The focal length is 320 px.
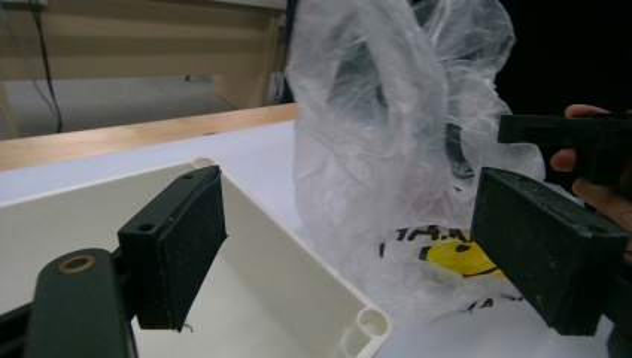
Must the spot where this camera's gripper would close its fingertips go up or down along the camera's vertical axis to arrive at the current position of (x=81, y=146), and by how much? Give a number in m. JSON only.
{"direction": "up", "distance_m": 0.048}

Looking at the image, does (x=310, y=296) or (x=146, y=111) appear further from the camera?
(x=146, y=111)

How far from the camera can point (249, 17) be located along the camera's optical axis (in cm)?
169.0

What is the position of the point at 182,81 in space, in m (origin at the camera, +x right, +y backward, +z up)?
(-0.981, -2.368, 0.719)

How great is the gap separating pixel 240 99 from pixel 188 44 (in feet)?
2.065

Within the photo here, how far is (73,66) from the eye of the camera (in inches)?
50.50

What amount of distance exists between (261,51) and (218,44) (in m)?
0.274

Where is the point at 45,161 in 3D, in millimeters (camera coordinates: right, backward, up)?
(-308, -365, 20)

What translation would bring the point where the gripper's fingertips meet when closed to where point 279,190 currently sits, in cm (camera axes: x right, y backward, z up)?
(-5.3, -27.5, -0.6)

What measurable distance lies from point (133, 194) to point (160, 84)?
7.656ft

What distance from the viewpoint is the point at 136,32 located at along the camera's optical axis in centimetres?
137.5

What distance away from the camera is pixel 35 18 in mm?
1135

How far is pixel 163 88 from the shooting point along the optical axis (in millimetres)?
2202

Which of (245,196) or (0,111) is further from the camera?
(0,111)

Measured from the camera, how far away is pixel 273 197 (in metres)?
0.373

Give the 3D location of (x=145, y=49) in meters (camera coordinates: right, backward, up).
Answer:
(-0.763, -1.435, 0.577)

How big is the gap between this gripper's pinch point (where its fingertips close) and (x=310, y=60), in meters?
0.083

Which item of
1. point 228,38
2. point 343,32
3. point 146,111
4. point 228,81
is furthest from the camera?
point 228,81

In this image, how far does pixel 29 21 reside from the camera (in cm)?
113.0

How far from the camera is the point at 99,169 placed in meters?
0.348

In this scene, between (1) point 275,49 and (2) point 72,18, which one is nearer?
(2) point 72,18

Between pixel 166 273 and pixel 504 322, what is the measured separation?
1.056 feet

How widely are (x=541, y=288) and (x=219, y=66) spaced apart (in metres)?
1.854

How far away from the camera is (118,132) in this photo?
0.448 meters

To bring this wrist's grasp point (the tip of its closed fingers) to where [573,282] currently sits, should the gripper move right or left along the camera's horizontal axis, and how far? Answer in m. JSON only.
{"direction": "right", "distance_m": 0.044}

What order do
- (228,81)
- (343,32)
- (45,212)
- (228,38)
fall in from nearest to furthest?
(343,32), (45,212), (228,38), (228,81)
